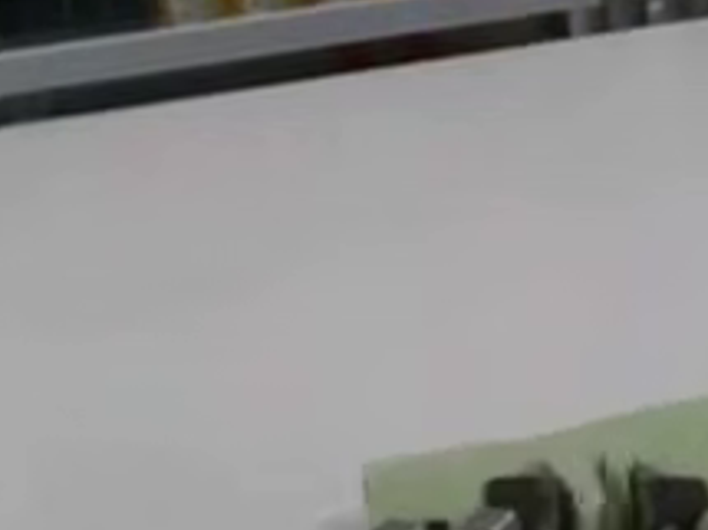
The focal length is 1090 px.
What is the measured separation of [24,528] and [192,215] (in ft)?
0.60

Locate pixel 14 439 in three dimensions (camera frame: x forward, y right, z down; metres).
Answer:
(0.339, -0.097, 0.051)

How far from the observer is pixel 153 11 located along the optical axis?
1052mm

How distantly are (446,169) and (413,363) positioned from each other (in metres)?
0.14

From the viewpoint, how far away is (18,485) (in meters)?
0.32

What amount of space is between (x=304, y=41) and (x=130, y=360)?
71.5 cm

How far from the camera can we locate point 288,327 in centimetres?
36.8

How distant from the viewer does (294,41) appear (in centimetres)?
103.8

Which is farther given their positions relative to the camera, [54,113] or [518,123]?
[54,113]

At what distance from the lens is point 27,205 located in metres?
0.50

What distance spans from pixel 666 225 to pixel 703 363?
0.289ft

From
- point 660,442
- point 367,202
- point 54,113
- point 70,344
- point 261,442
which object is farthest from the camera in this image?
point 54,113

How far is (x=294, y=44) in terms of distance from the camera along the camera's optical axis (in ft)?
3.42

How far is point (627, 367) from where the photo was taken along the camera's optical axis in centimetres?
31.4

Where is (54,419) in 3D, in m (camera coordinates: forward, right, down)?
(0.346, -0.088, 0.046)

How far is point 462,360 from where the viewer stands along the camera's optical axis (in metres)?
0.33

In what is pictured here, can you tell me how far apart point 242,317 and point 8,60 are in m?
0.74

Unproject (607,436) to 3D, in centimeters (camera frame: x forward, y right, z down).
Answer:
(27.7, 6.6, 4.4)

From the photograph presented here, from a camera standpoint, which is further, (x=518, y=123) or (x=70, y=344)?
(x=518, y=123)

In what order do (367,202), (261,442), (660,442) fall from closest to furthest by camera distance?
(660,442) < (261,442) < (367,202)

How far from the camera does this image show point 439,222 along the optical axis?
0.42m

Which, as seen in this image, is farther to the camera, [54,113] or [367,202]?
[54,113]

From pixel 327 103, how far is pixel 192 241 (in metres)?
0.14
